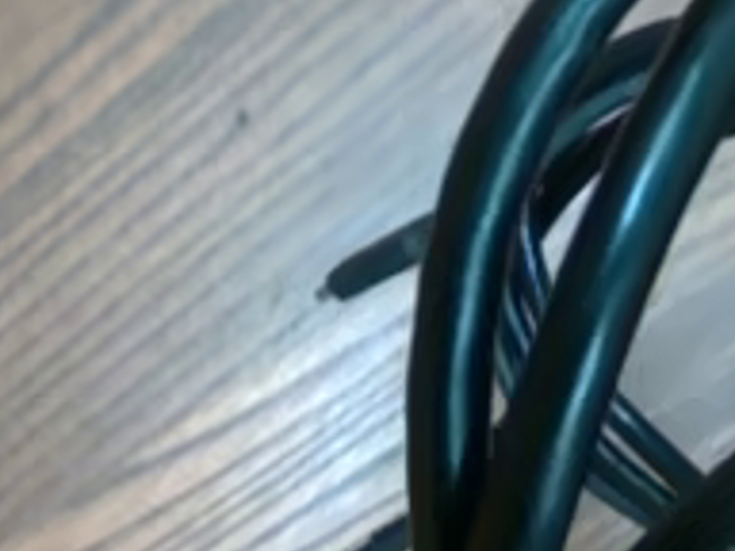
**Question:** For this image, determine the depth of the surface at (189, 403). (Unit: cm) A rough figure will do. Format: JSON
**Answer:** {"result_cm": 36}

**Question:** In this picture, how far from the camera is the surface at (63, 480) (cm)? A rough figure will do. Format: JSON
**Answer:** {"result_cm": 36}

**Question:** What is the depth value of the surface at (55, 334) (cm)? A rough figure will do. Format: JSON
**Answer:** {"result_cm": 36}

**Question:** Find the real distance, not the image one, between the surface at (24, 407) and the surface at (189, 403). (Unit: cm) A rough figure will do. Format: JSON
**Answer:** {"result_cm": 5}

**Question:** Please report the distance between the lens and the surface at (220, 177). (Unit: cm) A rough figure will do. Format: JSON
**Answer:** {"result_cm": 37}

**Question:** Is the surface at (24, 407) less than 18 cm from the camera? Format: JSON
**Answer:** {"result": false}

